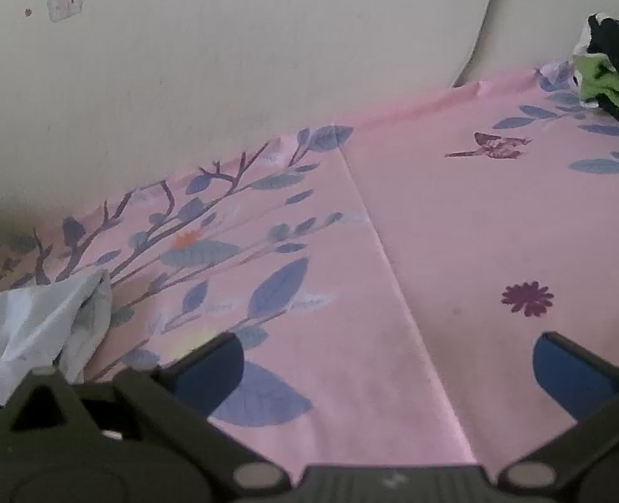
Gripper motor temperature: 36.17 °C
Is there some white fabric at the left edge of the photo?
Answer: Yes, a piece of white fabric is at the left edge.
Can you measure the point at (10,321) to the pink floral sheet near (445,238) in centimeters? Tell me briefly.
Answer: It's about 28.6cm.
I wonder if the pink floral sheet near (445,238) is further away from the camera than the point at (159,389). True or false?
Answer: True
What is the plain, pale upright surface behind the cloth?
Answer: Wall
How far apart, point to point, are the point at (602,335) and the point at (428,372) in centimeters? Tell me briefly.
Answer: Approximately 8.2cm.
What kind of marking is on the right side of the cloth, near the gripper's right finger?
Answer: There is a dark purple flower printed there.
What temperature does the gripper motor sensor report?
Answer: 36.17 °C
